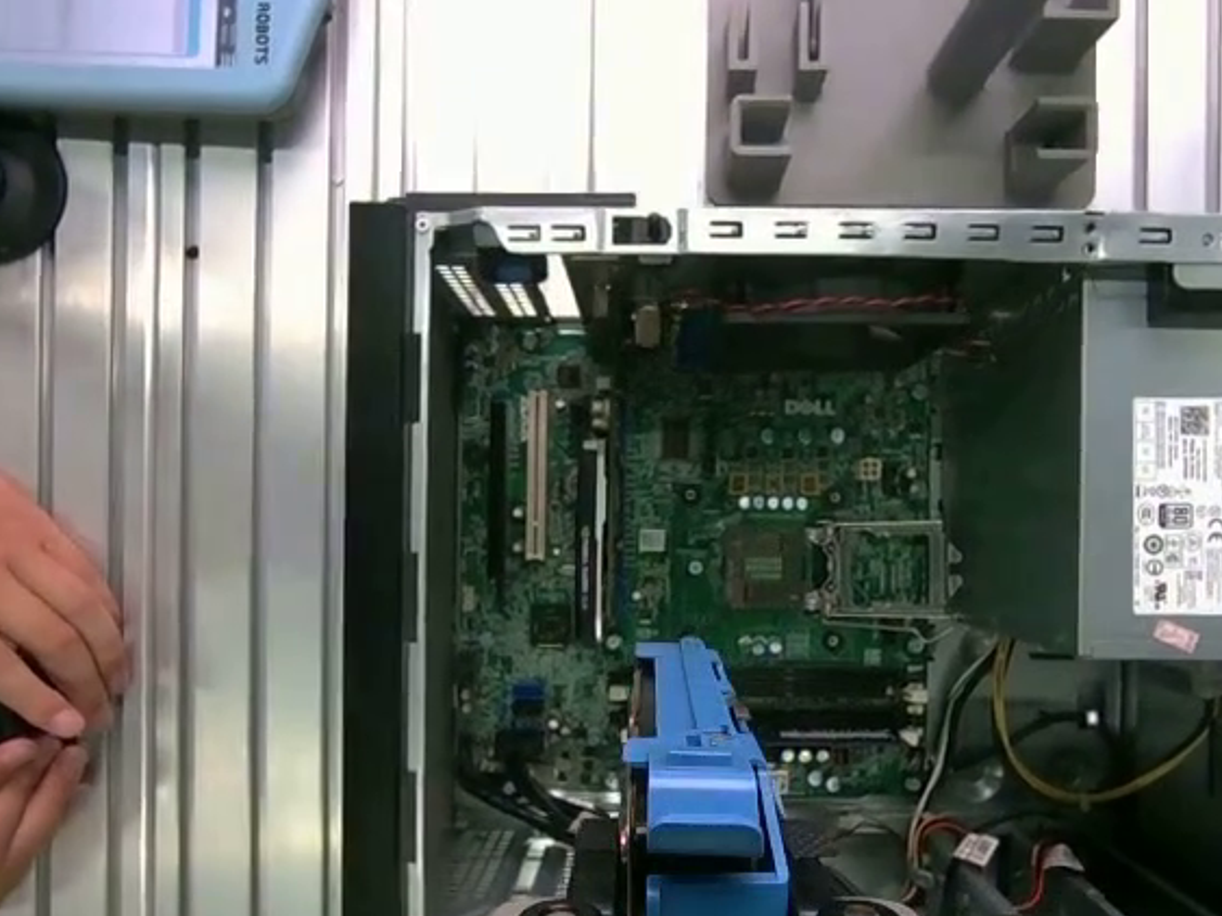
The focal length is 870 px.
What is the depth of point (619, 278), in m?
0.361
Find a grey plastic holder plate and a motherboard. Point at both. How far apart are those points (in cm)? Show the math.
Grey plastic holder plate: at (830, 111), depth ~ 46.1 cm
Motherboard: at (652, 498), depth ~ 44.7 cm
Difference across the image ~ 23.0 cm
Depth difference = 46.1 - 44.7 = 1.4 cm
Total distance = sqrt(difference across the image**2 + depth difference**2) = sqrt(23.0**2 + 1.4**2) = 23.0 cm
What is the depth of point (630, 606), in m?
0.447
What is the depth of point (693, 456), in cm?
44.7
